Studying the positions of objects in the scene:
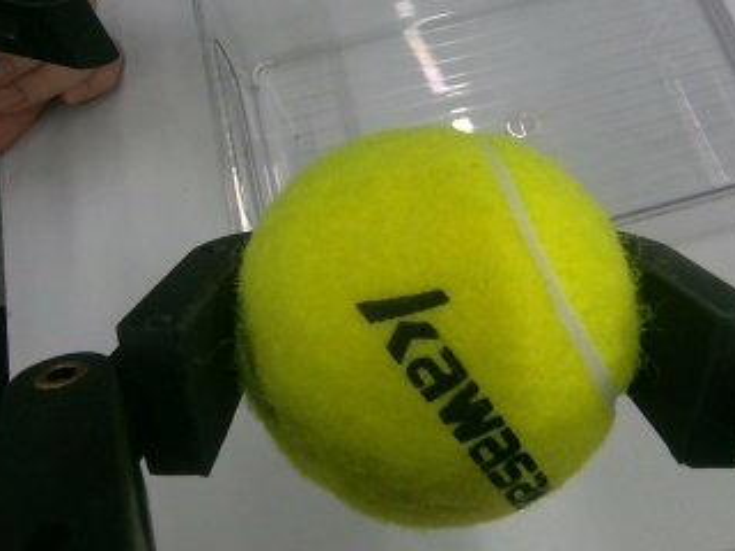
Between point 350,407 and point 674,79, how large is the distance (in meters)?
0.271

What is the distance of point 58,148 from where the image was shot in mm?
273

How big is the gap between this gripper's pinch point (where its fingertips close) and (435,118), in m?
0.170

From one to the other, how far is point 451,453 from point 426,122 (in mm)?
215

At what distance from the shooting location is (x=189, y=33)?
0.935ft

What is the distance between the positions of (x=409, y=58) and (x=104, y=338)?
209mm

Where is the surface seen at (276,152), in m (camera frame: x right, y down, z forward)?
(-0.046, -0.063, 0.258)

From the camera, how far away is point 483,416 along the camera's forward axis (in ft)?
0.211

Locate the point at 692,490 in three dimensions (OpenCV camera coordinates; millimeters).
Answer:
(134, 89, 199)

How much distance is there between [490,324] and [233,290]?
0.046 m

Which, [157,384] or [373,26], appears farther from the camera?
[373,26]

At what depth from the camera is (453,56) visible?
0.864 feet

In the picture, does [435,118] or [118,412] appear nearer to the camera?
[118,412]

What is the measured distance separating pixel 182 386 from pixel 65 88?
0.242m

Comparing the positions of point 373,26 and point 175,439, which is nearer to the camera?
point 175,439

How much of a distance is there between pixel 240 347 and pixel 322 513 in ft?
0.520

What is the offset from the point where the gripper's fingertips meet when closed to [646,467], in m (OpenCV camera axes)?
(0.103, 0.074, 0.091)

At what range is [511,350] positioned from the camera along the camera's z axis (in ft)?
0.205

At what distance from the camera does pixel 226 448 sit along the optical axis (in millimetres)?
223

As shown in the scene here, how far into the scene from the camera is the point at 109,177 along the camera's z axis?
26.4 centimetres

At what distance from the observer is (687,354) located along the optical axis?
7.4 centimetres

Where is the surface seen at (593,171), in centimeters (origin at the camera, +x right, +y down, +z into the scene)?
(11.2, -5.1, 24.0)

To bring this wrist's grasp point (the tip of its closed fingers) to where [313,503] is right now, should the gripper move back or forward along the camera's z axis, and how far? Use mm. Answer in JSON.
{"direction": "forward", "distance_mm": 102}

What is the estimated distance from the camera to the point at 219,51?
27.8cm

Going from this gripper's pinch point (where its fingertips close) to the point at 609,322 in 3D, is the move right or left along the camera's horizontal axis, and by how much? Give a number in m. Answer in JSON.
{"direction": "right", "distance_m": 0.021}
